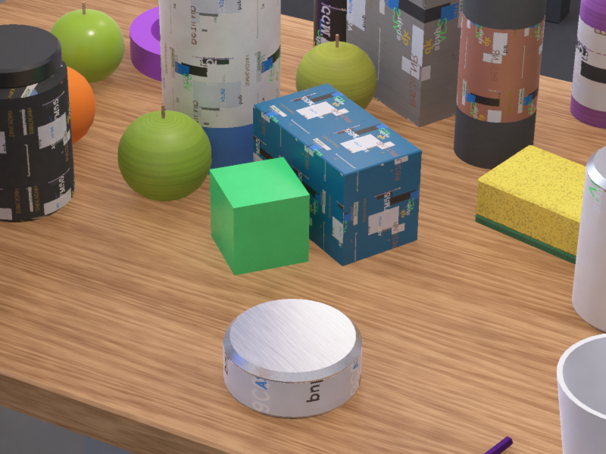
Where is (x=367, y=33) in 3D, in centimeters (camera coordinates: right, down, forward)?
(5.1, -15.2, 140.1)

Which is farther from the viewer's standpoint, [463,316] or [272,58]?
[272,58]

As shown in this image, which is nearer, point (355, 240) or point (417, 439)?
point (417, 439)

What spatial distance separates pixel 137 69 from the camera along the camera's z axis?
4.788 feet

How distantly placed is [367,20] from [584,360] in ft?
1.551

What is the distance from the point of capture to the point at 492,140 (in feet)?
4.315

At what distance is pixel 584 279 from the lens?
1144 millimetres

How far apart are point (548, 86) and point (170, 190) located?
356mm

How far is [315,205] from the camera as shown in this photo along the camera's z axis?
1221 mm

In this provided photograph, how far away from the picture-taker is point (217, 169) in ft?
3.996

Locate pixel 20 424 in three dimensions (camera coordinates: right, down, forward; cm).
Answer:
(-29.0, 20.3, 183.1)

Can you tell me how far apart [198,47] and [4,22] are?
328mm

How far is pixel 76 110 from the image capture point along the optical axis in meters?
1.317

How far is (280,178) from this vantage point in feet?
3.968

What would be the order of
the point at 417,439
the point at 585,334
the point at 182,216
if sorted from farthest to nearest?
1. the point at 182,216
2. the point at 585,334
3. the point at 417,439

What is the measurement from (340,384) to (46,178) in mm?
295

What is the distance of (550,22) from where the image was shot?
3.074 meters
